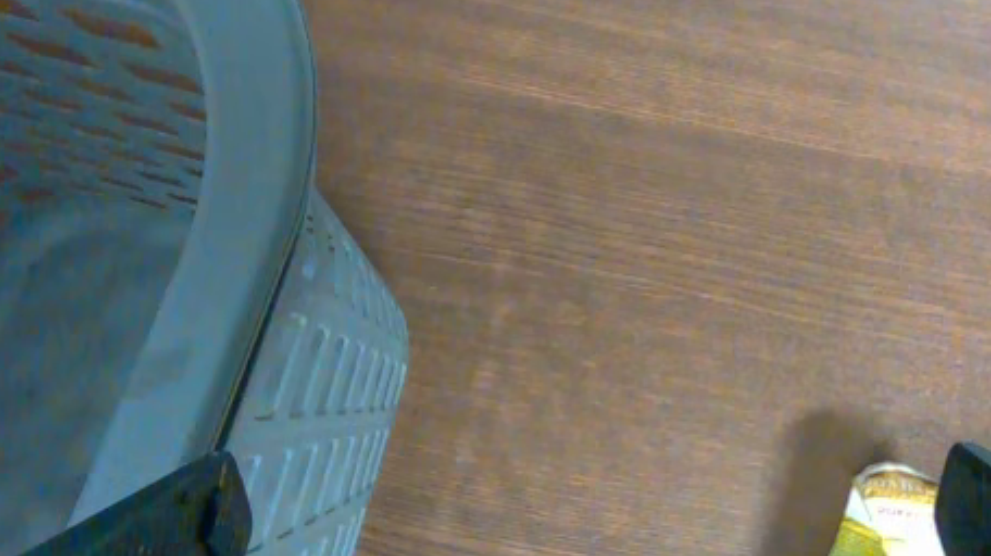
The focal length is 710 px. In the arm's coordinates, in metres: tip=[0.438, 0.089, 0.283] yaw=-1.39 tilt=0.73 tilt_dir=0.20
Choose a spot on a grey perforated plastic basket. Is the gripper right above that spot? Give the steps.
Grey perforated plastic basket: pixel (66, 361)
Spot straight below the gripper: (602, 453)
Gap right in the image ~ -0.283 m
Gap up in the image ~ 0.043 m
Image right, in the arm's axes = (cos(yaw), sin(yaw)) = (cos(-1.39), sin(-1.39)) = (0.180, -0.984)
Image up, in the arm's axes = (-sin(yaw), cos(yaw)) = (0.984, 0.180)
Move = gap right * image right + gap up * image up = -0.283 * (0.180, -0.984) + 0.043 * (0.984, 0.180) = (-0.009, 0.286) m
Target = tip + move = (0.438, 0.089) + (-0.009, 0.286) = (0.429, 0.375) m
Distance to move = sqrt((-0.009)**2 + 0.286**2) = 0.286 m
Lined up (within 0.02 m)? 0.286 >= 0.02, so no
